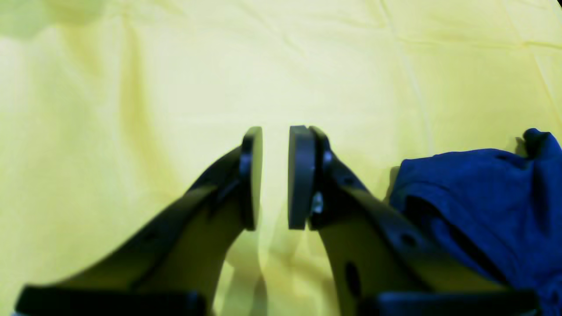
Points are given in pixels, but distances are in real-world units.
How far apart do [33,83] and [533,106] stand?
500 millimetres

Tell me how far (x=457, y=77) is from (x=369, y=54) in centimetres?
11.1

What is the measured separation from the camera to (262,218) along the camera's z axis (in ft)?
0.59

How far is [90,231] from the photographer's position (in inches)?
6.03

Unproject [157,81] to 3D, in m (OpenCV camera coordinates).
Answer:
(-0.106, -0.065, 0.196)

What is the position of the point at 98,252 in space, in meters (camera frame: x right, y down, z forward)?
(-0.120, 0.059, 0.150)

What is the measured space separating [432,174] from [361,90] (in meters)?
0.10

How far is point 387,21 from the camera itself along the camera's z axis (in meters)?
0.28

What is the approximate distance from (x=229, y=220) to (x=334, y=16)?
0.26m

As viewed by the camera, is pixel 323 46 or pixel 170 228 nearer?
pixel 170 228

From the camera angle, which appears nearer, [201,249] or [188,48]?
[201,249]

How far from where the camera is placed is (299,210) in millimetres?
100

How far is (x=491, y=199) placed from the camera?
195mm

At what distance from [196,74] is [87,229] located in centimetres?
14.0

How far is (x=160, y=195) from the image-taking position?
0.554 feet

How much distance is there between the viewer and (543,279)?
0.632 feet

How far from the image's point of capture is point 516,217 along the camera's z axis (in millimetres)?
202

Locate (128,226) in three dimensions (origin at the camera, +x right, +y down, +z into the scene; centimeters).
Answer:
(-10.5, 4.4, 15.9)

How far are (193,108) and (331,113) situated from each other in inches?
4.75

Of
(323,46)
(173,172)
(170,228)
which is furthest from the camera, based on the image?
(323,46)

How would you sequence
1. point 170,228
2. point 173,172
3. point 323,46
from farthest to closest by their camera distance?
point 323,46 → point 173,172 → point 170,228

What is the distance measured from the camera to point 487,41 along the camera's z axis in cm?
30.5

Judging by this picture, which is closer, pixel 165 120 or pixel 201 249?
pixel 201 249
